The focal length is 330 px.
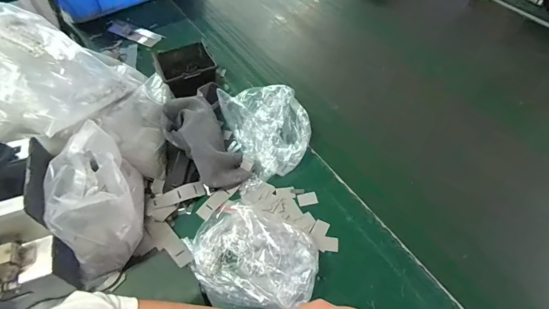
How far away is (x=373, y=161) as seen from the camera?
1401mm

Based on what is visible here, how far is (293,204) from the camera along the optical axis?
566mm

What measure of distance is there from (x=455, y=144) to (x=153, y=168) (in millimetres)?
1108

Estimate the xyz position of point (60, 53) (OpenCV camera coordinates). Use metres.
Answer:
(-0.343, -0.161, 0.535)

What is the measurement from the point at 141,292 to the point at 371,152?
43.76 inches

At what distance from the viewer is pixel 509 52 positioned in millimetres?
1080

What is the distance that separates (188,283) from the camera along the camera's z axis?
1.569 feet

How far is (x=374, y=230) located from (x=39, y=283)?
1.598 feet

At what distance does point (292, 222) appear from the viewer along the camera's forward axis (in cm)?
54.5

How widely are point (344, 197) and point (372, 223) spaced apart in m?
0.063

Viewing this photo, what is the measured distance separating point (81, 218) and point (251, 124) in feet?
1.045

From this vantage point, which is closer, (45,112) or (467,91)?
(45,112)

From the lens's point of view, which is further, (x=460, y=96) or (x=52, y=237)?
(x=460, y=96)

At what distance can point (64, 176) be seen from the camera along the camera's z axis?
0.447 meters

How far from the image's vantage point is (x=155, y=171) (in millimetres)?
582

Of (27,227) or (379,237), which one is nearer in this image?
(27,227)

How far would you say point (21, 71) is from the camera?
0.479 m

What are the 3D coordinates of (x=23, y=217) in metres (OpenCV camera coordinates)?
(-0.307, 0.077, 0.407)

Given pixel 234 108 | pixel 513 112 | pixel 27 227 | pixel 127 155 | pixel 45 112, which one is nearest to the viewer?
pixel 27 227

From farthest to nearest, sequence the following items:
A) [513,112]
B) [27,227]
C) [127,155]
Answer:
[513,112] → [127,155] → [27,227]

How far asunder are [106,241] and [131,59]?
1.732 feet

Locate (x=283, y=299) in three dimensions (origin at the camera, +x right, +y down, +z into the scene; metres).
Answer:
(0.012, 0.197, 0.455)

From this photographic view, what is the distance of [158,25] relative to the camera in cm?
91.5
